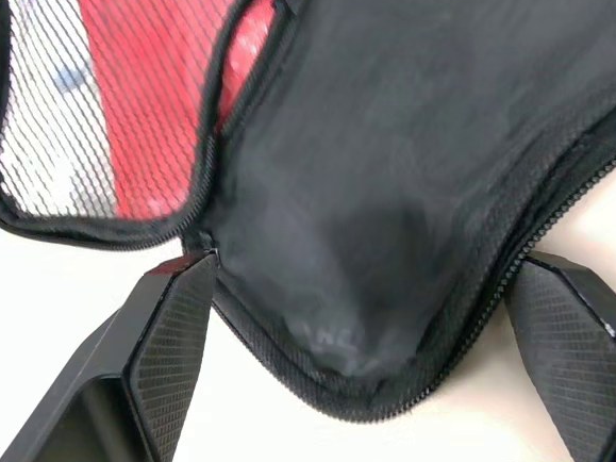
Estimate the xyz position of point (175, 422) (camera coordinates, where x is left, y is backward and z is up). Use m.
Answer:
(0.024, -0.075, -0.034)

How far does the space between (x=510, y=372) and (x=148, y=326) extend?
79mm

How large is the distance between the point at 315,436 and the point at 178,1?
15.0cm

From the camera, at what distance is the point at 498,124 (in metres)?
0.101

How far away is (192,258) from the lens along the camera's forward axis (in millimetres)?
96

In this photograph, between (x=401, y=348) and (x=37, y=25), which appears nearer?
(x=401, y=348)

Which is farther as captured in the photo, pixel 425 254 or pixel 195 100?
pixel 195 100

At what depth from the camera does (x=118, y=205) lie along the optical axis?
6.31 inches

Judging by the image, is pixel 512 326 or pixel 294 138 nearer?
pixel 512 326

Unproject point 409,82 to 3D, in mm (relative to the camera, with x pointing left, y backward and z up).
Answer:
(-28, -117, 42)

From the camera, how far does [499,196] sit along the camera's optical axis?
97 millimetres

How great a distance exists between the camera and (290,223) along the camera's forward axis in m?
0.131

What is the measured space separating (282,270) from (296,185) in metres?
0.027

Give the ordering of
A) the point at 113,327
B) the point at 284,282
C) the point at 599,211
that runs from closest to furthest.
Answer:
the point at 113,327
the point at 599,211
the point at 284,282

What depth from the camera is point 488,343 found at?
98mm

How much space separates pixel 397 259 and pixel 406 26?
2.63 inches

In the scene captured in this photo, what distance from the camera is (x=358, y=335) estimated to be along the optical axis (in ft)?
0.374

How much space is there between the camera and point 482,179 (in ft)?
0.332

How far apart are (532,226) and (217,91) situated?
0.108m

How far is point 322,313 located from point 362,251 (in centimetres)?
2.1

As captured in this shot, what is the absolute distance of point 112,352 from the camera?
0.062m

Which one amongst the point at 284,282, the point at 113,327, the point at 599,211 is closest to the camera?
the point at 113,327

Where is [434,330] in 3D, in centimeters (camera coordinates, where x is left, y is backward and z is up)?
(-3.1, -10.4, -2.5)
